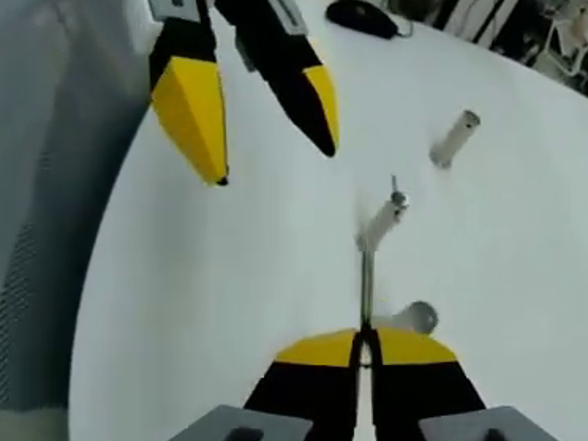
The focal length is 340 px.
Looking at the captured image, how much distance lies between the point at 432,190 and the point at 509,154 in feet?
0.51

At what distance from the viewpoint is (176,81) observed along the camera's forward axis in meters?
0.10

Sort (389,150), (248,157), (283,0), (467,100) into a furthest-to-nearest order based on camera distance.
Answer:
(467,100) > (389,150) > (248,157) > (283,0)

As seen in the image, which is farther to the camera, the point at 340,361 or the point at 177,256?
the point at 177,256

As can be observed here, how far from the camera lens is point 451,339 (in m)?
0.22

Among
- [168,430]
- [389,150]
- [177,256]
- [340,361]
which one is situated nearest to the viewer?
[340,361]

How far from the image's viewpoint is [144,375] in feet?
0.60

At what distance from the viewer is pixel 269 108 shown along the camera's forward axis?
310mm

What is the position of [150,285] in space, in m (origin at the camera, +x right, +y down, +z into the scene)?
(-0.098, 0.045, 0.211)

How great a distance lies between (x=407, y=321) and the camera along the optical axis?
0.537 feet

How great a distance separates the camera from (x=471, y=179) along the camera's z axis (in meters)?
0.31

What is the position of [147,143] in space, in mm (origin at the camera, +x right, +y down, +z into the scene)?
(-129, -62, 266)

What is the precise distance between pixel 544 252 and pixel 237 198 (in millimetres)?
308

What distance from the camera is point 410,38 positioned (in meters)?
0.45

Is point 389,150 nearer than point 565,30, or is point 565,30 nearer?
point 389,150

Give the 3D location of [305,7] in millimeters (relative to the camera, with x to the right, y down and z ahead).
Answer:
(6, -320, 435)

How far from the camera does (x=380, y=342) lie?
0.336 ft

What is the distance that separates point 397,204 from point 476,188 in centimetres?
16.4

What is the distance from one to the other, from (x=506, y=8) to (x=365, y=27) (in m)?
1.87

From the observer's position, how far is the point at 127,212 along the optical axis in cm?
23.3

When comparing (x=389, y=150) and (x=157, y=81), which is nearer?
(x=157, y=81)

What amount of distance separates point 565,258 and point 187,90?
0.39 meters

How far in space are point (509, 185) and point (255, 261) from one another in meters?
0.29
